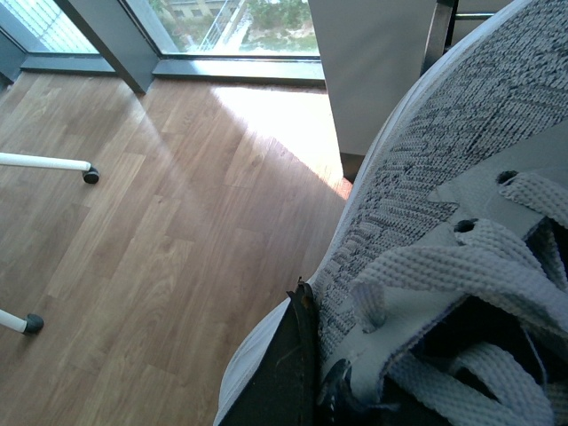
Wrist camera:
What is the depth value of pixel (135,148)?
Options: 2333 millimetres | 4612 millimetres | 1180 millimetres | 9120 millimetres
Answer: 1180 millimetres
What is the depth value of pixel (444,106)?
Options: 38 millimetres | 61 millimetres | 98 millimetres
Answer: 98 millimetres
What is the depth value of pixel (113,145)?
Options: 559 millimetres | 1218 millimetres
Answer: 1218 millimetres
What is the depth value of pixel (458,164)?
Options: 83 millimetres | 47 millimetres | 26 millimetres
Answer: 83 millimetres
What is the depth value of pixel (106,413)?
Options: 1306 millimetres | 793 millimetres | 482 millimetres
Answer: 793 millimetres
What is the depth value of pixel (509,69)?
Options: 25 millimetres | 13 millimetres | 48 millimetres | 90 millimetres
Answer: 90 millimetres
